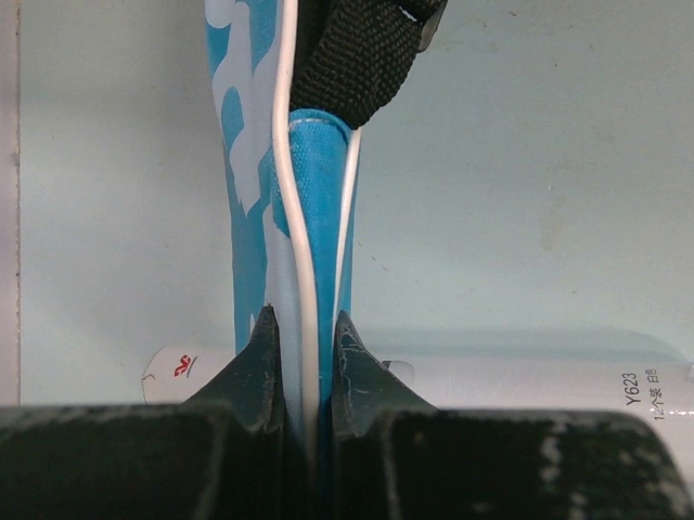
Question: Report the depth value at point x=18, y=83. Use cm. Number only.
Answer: 49.1

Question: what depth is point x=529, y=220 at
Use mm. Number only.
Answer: 308

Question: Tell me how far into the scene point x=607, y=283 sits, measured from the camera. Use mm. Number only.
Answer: 297

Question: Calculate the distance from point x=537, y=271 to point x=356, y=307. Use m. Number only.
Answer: 0.132

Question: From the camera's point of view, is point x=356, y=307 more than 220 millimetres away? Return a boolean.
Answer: True

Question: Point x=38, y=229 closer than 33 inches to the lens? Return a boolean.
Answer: True

